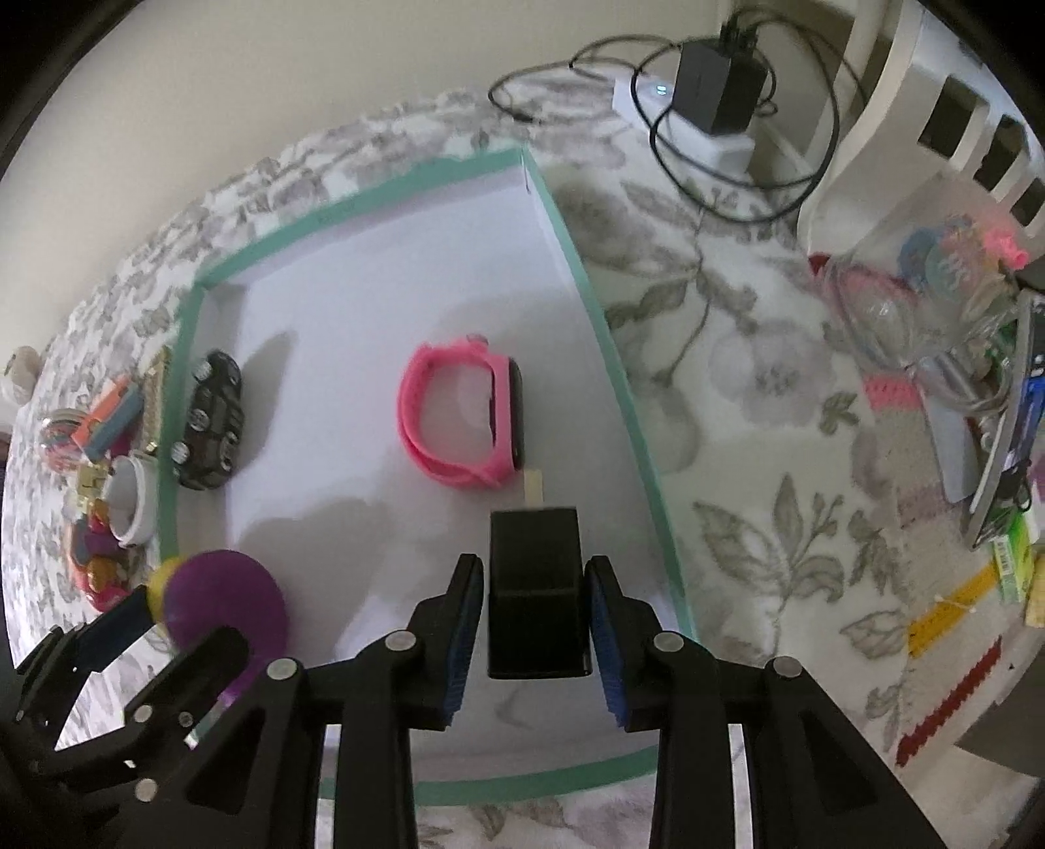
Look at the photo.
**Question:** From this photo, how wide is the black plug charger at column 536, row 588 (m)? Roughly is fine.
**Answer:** 0.03 metres.

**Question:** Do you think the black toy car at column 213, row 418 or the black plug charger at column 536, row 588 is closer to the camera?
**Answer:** The black plug charger.

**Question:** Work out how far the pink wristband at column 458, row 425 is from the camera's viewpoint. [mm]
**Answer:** 169 millimetres.

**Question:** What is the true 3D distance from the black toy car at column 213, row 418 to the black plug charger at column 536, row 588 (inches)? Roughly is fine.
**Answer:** 7 inches.

